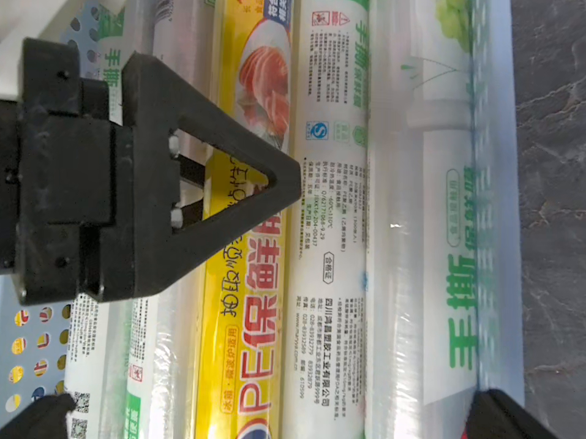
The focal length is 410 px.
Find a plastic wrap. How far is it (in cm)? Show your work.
Location: (321, 429)
Edges: (291, 232), (366, 234)
Span in pixels = sqrt((366 - 291)**2 + (234 - 232)**2) = 75 px
Real span ~ 3.7 cm
Distance = focal length * real span / span in pixels = 410 * 3.7 / 75 = 20.2 cm
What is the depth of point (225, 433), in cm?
17.4
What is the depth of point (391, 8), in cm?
20.0
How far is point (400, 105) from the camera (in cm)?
19.3
